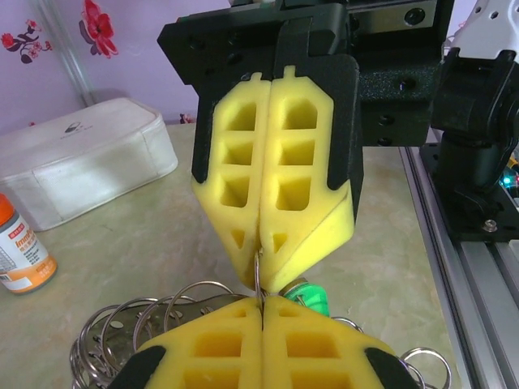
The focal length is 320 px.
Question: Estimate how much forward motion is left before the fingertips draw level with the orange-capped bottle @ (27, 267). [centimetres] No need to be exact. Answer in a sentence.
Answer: Only counting the approach direction, the orange-capped bottle @ (27, 267) is forward of the fingertip plane by 19 cm.

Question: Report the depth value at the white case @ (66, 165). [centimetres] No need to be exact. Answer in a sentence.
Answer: The white case @ (66, 165) is at a depth of 44 cm.

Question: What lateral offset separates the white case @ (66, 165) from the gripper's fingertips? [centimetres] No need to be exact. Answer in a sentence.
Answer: The sideways correction needed to align the end effector with the white case @ (66, 165) is 28 cm left.

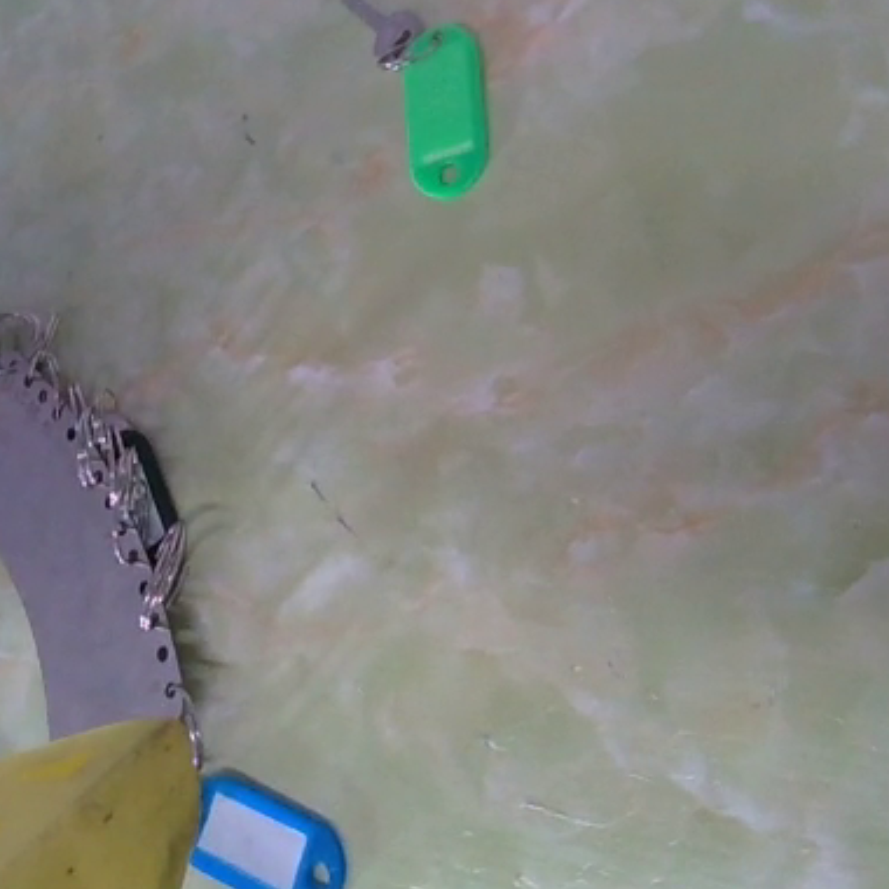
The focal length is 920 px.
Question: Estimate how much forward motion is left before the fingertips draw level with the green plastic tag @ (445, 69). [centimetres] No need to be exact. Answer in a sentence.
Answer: Only counting the approach direction, the green plastic tag @ (445, 69) is forward of the fingertip plane by 18 cm.

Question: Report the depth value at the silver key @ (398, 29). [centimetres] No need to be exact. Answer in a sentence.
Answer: The silver key @ (398, 29) is at a depth of 25 cm.

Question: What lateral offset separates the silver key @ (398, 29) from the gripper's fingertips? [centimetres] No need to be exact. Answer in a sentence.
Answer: The sideways correction needed to align the end effector with the silver key @ (398, 29) is 4 cm left.

